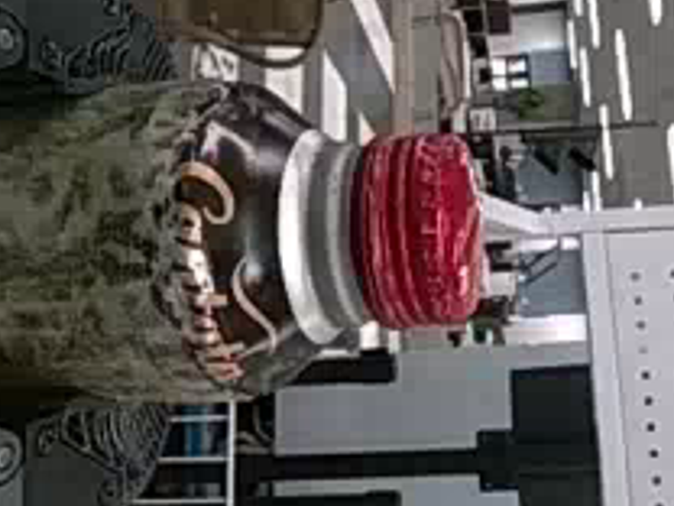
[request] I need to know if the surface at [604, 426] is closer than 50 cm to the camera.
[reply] yes
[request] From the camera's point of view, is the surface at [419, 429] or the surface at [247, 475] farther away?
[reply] the surface at [419, 429]
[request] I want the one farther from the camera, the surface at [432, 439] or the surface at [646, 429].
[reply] the surface at [432, 439]
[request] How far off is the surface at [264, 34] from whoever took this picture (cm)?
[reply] 184 cm
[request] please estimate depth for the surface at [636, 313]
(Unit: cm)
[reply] 43 cm
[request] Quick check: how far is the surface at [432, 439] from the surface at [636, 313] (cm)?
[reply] 168 cm
